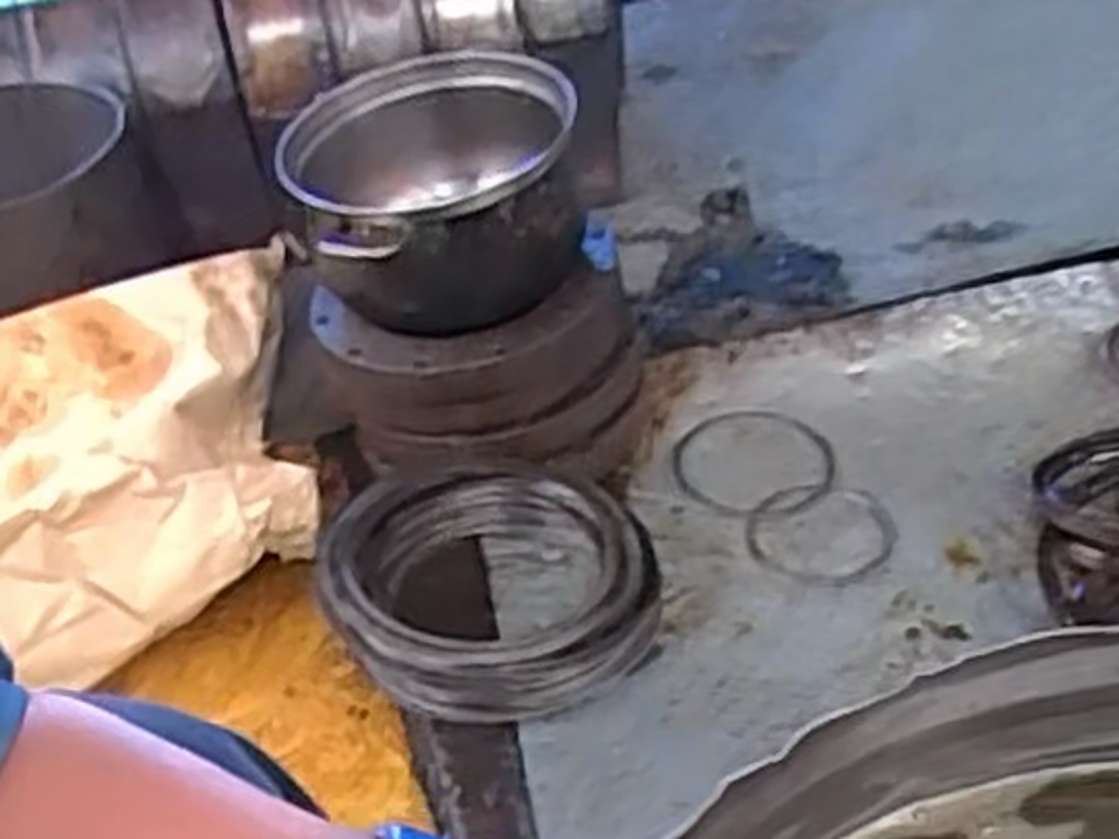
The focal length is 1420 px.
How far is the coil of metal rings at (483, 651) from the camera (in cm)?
101.0
